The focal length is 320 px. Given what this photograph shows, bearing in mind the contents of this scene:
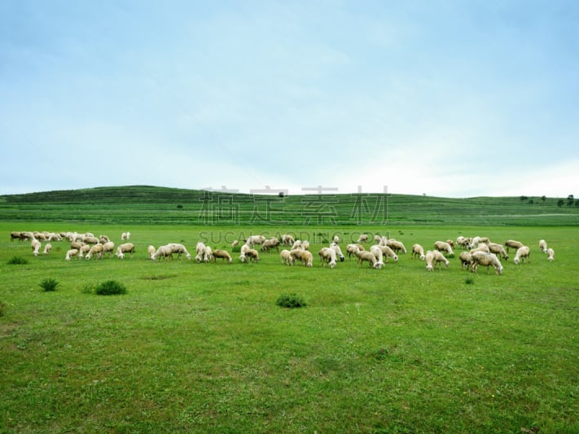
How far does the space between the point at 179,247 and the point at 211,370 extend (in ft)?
63.1

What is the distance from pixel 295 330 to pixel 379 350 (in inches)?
101

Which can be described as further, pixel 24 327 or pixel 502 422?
pixel 24 327

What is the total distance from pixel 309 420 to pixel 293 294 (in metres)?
7.09

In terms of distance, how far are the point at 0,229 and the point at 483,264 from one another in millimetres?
71180

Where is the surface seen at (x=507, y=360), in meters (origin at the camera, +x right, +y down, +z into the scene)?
(5.45, 3.58, 7.94)

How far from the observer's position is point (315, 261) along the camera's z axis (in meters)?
25.0

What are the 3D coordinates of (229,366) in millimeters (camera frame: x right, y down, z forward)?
(-1441, 3576, 7718)

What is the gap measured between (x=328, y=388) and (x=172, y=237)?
40.8m

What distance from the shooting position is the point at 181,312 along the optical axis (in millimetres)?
11444

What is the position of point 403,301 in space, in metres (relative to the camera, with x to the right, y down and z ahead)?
(4.63, 3.44, 12.96)

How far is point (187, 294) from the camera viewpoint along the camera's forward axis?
546 inches

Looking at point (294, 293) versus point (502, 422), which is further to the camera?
point (294, 293)

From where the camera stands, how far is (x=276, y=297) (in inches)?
531

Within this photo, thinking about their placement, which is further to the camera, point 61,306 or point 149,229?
point 149,229

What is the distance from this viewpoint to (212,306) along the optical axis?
12.2m

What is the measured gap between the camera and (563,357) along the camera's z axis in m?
7.99

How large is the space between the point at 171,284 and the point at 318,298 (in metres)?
7.36

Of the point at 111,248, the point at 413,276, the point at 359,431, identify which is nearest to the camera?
the point at 359,431

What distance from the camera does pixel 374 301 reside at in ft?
42.4

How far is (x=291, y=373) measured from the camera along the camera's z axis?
24.3ft

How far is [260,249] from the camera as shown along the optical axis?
3223cm

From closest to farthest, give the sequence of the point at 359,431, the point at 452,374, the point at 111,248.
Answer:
the point at 359,431 → the point at 452,374 → the point at 111,248
